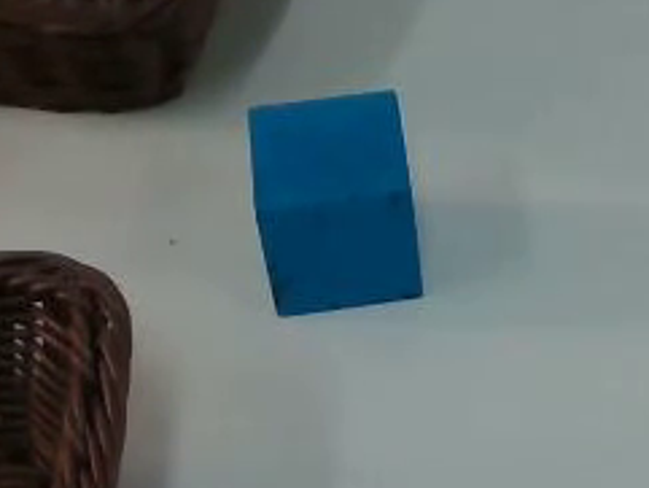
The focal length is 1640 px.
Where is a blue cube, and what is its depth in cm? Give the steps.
Position in the image: (335, 198)
Edge pixels: (320, 100), (349, 308)
Apparent size = √((349 − 320)² + (308 − 100)²) = 210 px
Real size ≈ 6.7 cm
Depth = focal length × real size / apparent size = 1640 × 6.7 / 210 = 52.3 cm
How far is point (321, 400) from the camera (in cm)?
51.2
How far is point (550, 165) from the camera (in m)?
0.577
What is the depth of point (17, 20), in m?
0.545
